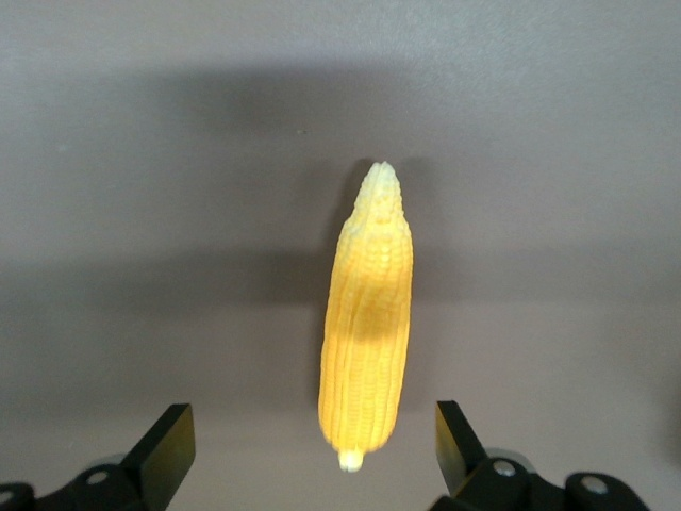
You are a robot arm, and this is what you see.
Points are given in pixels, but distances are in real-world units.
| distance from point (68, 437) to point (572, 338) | 37.7 cm |
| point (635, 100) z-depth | 20.1 cm |
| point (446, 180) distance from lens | 22.3 cm |
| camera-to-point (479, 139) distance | 21.3 cm |
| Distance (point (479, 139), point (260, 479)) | 30.0 cm |
